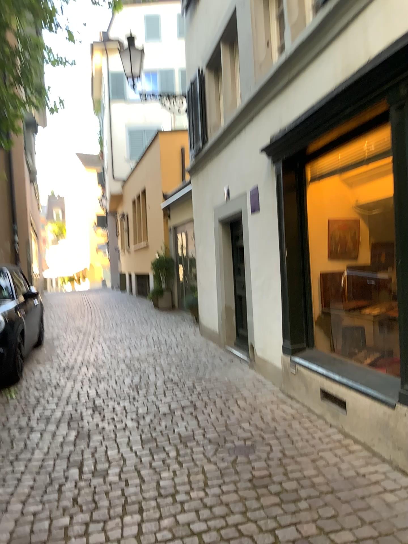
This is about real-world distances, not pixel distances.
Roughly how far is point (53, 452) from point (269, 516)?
168 cm

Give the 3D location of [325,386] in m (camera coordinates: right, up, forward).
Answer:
(0.95, -0.94, 3.52)

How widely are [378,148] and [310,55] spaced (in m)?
0.95

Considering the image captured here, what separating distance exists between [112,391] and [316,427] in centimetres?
216

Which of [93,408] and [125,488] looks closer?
[125,488]

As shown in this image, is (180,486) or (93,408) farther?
(93,408)

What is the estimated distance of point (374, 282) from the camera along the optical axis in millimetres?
4324

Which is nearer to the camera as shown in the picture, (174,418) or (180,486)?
(180,486)

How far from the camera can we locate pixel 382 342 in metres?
4.34

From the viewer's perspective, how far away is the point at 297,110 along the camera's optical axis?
377cm

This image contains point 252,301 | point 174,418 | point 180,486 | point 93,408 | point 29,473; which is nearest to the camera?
point 180,486

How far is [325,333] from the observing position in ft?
14.1

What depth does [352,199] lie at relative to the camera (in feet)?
13.6

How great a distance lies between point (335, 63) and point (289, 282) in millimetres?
1930

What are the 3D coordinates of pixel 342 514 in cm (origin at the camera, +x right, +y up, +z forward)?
(67, -120, 219)

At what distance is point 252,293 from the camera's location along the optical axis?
494 centimetres

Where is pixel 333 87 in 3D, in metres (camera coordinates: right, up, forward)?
(0.90, 1.23, 3.11)

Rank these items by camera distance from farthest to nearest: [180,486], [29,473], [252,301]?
[252,301]
[29,473]
[180,486]

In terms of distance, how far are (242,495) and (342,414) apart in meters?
1.18

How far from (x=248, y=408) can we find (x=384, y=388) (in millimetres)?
1316

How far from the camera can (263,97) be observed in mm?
4410

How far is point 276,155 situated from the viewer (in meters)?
4.15

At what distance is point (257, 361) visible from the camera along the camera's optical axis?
495 cm
